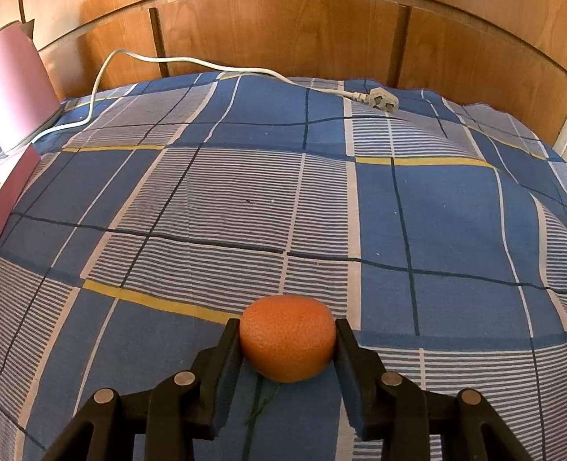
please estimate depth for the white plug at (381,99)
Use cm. It's 27.3 centimetres away.
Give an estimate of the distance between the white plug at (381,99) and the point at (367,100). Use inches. The distance is about 0.6 inches.
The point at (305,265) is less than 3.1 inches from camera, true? No.
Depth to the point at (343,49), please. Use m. Its depth is about 0.341 metres.
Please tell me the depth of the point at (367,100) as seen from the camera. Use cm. 28.2 centimetres.
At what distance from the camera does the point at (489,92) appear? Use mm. The camera is 322 millimetres from the point at (489,92).
